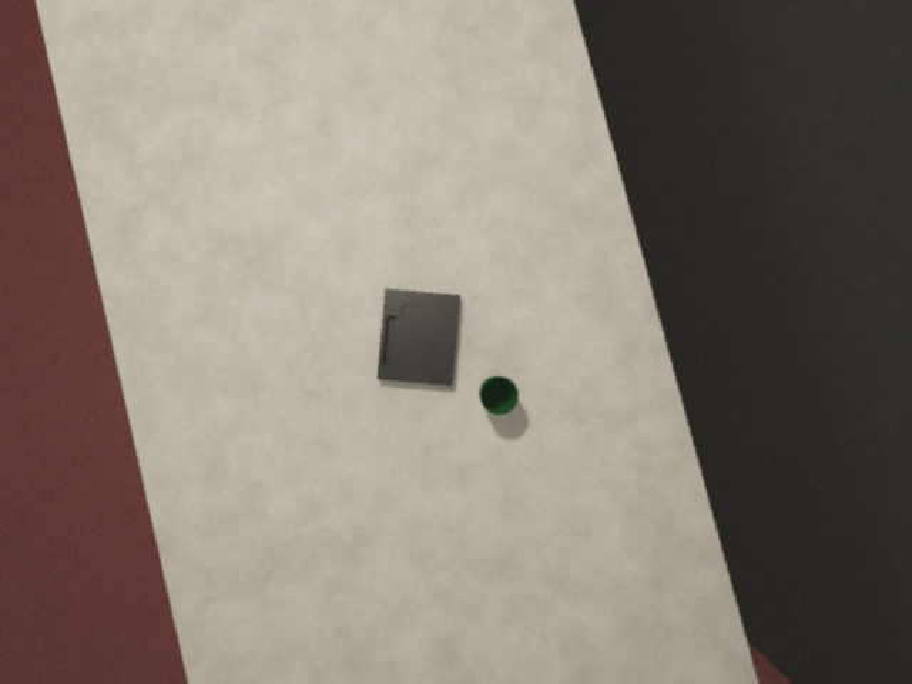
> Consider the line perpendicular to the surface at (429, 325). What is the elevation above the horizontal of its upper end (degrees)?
90
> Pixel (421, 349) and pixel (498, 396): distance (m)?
0.147
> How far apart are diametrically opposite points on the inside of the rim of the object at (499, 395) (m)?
0.054
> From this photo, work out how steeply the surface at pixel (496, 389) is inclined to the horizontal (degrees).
1
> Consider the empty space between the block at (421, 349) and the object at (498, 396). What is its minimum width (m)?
0.043
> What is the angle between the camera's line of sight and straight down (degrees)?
3
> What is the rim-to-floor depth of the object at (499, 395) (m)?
0.088
